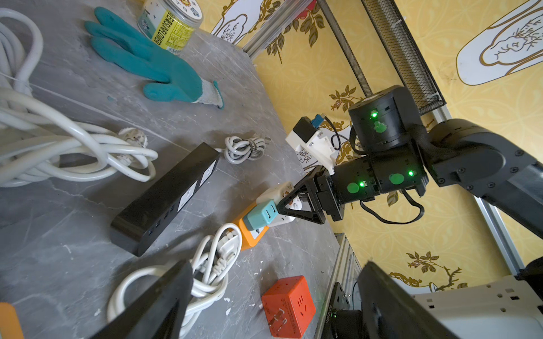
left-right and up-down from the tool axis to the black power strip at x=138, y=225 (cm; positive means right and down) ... [-13, 4]
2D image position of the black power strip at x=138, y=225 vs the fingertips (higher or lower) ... higher
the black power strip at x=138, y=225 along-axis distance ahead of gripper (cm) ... 8
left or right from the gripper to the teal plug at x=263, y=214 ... left
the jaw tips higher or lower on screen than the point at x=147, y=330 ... higher
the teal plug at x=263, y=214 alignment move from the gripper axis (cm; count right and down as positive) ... [-2, 11]
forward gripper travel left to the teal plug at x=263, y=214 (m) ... 0.17
